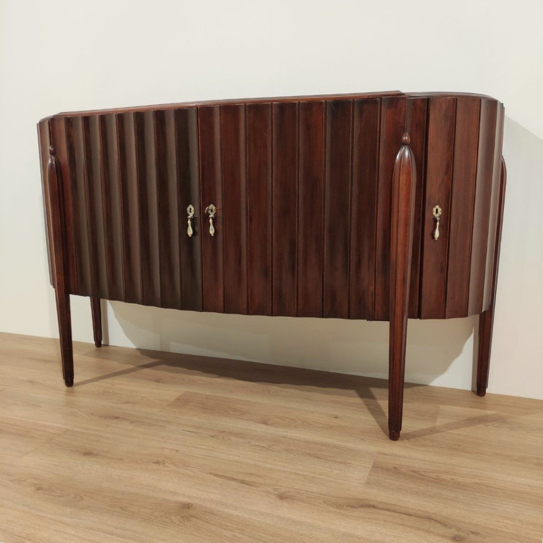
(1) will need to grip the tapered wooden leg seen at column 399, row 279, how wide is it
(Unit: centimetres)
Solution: My estimate is 4.8 cm.
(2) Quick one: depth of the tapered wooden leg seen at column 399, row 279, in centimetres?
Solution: Close to 235.8 cm.
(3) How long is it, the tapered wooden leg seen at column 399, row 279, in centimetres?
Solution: 85.0 cm end to end.
